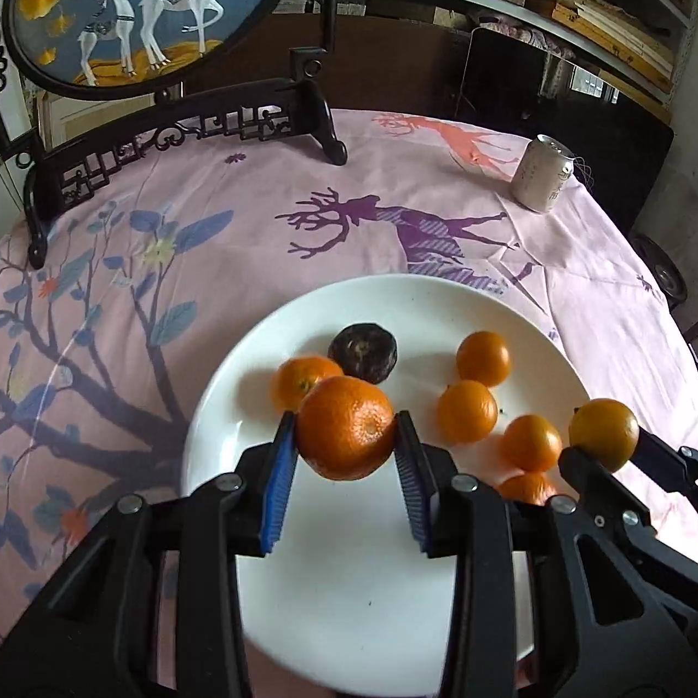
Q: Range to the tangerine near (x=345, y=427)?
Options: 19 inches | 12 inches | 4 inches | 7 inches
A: 4 inches
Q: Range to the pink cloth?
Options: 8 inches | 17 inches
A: 8 inches
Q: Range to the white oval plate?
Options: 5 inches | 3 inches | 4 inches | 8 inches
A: 5 inches
